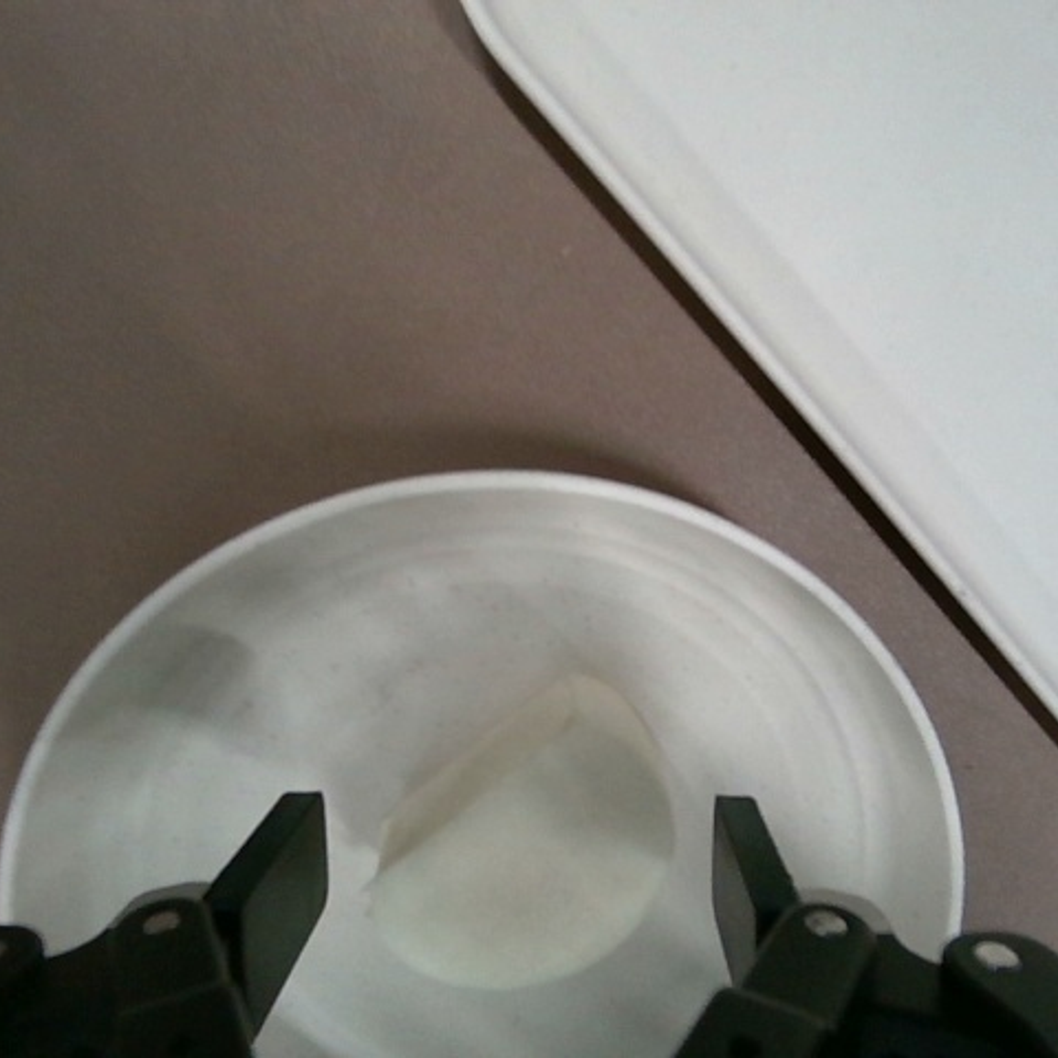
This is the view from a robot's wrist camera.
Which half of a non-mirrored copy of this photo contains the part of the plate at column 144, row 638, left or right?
left

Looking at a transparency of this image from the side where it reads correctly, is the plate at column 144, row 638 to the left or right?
left

